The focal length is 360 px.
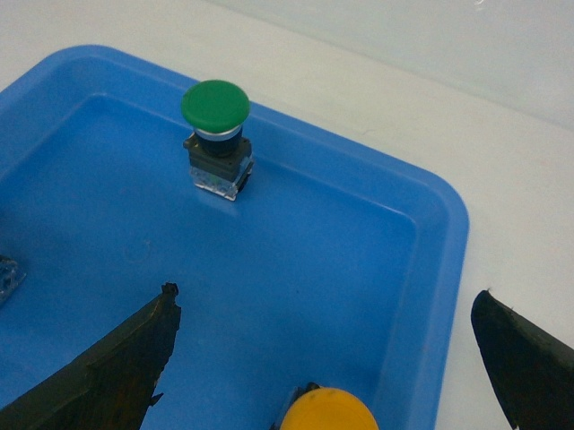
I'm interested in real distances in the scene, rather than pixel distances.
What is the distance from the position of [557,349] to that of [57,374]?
10.2cm

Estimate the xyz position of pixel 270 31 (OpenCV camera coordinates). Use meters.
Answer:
(-0.023, -0.201, 0.372)

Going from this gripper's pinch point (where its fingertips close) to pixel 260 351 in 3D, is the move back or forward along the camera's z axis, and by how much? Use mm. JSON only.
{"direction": "forward", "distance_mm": 108}

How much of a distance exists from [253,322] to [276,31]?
305mm

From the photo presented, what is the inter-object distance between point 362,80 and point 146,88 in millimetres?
199

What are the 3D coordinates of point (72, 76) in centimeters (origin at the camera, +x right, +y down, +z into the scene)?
(-16.8, -11.3, 27.2)

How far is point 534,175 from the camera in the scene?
1.026 ft

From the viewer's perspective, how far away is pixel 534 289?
0.254 metres

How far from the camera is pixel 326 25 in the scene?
0.376 m

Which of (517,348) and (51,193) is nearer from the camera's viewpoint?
(517,348)

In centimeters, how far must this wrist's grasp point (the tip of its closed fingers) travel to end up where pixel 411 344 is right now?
12.7

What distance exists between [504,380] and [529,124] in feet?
1.128

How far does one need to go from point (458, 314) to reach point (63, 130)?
31.6 cm

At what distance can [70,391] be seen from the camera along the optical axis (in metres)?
0.064

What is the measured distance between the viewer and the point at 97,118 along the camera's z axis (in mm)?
281

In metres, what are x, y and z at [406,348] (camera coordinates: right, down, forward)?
(0.066, 0.072, 0.205)

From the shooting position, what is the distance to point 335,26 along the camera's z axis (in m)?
0.373

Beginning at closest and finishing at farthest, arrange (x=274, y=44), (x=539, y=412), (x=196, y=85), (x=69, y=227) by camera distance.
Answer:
(x=539, y=412) < (x=196, y=85) < (x=69, y=227) < (x=274, y=44)

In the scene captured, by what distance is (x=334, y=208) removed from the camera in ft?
0.867

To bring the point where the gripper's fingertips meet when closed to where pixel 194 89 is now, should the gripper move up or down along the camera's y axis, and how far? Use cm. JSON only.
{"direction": "up", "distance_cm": 9.9}

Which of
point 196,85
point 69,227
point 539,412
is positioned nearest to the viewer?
point 539,412

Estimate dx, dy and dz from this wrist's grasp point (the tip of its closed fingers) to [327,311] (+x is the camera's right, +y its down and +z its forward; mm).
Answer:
(13, 33, 125)

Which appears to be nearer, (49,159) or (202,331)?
(202,331)

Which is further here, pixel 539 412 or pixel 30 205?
pixel 30 205

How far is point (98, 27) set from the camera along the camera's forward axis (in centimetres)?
34.1

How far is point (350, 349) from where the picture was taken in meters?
0.217

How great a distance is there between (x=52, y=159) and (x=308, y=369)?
0.231 m
